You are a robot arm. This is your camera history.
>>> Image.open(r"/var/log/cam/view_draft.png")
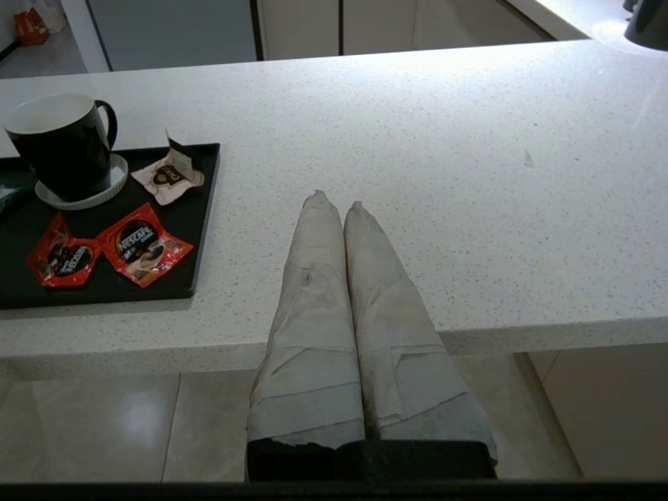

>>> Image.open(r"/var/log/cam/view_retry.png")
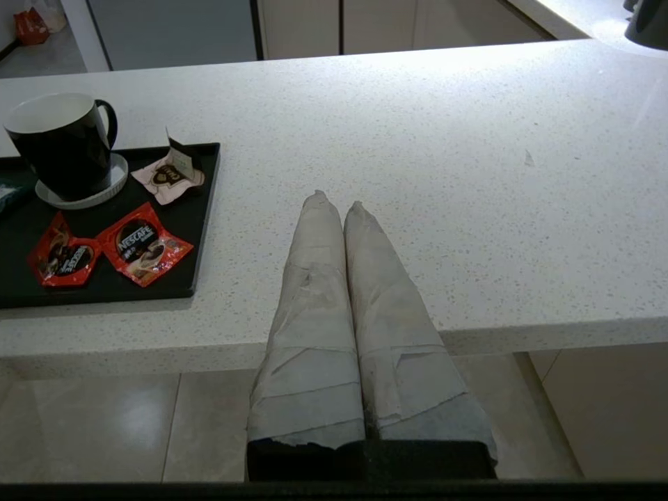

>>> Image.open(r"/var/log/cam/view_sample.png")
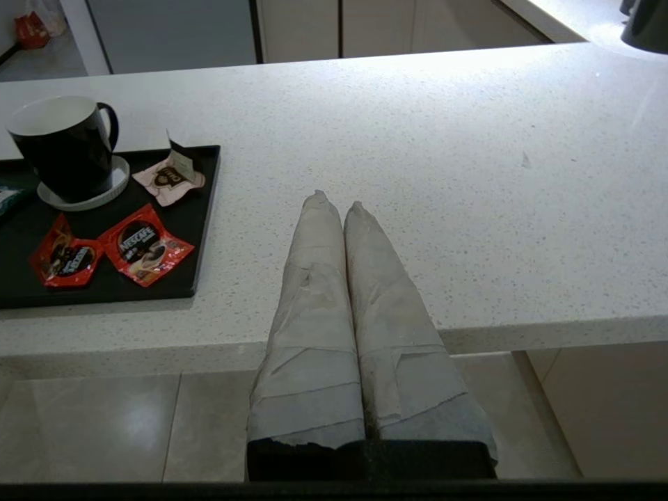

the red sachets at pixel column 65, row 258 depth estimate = 39 cm
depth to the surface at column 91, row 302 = 37 cm
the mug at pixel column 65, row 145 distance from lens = 42 cm
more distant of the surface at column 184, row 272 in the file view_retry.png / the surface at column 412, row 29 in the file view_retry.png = the surface at column 412, row 29 in the file view_retry.png
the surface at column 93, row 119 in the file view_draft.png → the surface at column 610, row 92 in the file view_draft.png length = 65 cm
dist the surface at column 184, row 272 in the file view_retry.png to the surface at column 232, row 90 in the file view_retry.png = 35 cm
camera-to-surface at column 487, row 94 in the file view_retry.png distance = 62 cm
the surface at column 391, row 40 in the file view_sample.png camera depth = 176 cm
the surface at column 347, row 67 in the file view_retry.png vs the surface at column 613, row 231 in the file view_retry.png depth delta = 26 cm
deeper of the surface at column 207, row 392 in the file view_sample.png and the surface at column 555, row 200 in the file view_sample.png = the surface at column 207, row 392 in the file view_sample.png
